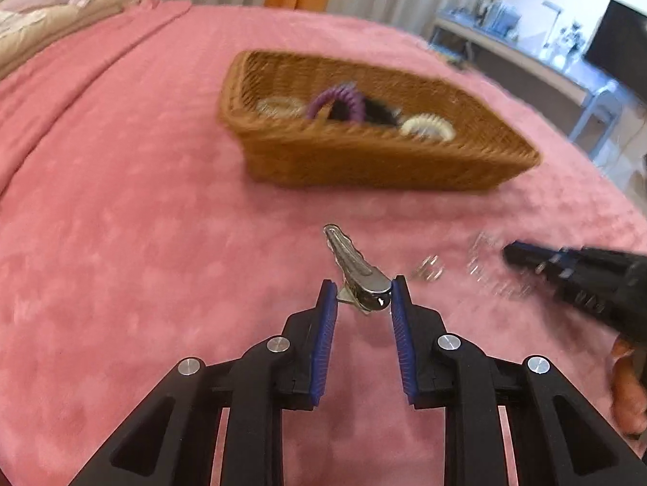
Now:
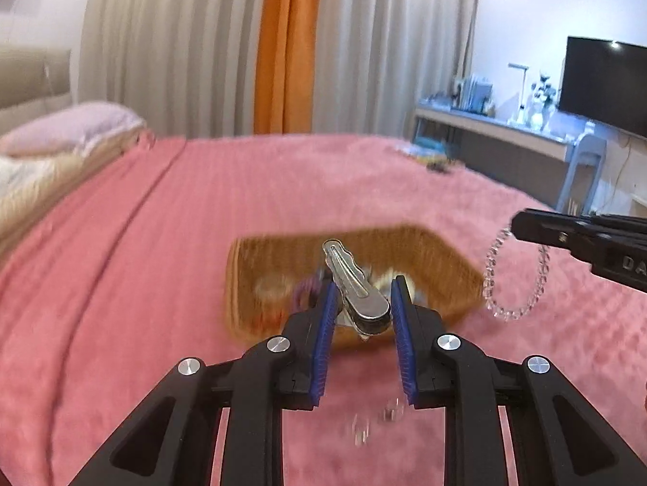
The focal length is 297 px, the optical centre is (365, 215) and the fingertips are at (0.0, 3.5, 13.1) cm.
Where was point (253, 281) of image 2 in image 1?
[257, 99]
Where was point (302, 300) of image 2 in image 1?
[321, 111]
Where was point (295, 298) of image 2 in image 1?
[309, 114]
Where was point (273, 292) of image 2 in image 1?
[280, 110]
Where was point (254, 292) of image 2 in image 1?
[257, 108]
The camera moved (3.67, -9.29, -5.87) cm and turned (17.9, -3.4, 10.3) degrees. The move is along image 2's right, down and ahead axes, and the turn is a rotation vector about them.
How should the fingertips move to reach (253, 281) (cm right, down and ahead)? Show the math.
Match in image 1: (257, 99)
Lens distortion: too large to triangulate
Depth by eye ≈ 35.4 cm
Right of the camera ≈ -14.3 cm
Down from the camera ≈ 8.5 cm
From the fingertips = (right, down, depth) − fingertips = (-14.3, 8.5, 35.4) − (0.0, 3.5, 13.1) = (-14.3, 5.0, 22.3) cm
Between the fingers? no
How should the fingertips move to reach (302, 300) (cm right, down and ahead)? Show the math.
Match in image 1: (321, 111)
Lens distortion: too large to triangulate
Depth by eye ≈ 30.5 cm
Right of the camera ≈ -6.8 cm
Down from the camera ≈ 9.2 cm
From the fingertips = (right, down, depth) − fingertips = (-6.8, 9.2, 30.5) − (0.0, 3.5, 13.1) = (-6.8, 5.7, 17.4) cm
Between the fingers? no
